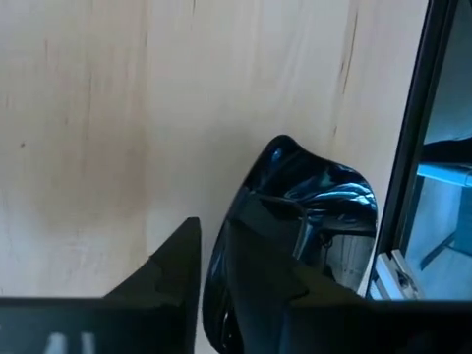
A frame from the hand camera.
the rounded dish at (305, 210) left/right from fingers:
Right 4 cm
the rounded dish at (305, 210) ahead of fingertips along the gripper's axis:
2 cm
